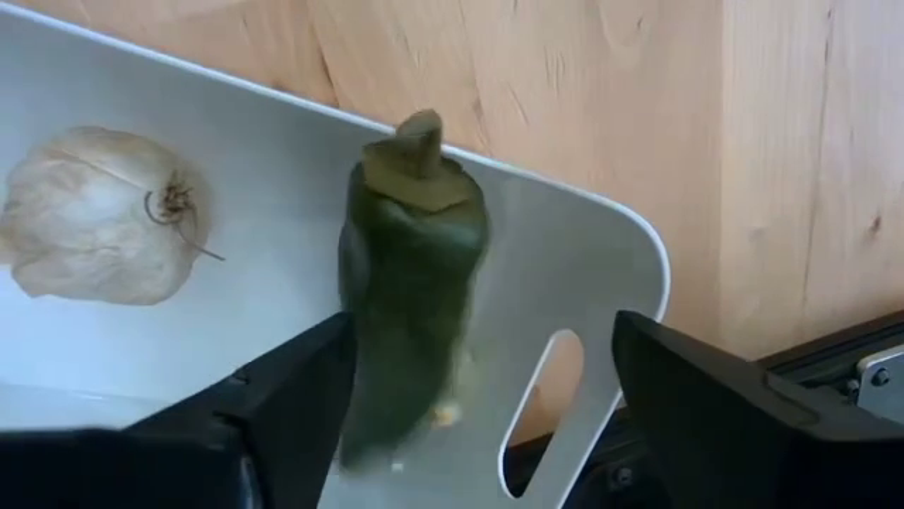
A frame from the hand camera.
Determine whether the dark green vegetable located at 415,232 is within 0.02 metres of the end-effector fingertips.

No

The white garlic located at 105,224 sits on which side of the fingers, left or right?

Left

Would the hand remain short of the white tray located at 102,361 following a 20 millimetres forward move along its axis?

Yes

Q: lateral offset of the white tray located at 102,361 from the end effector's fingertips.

Left by 0.139 metres

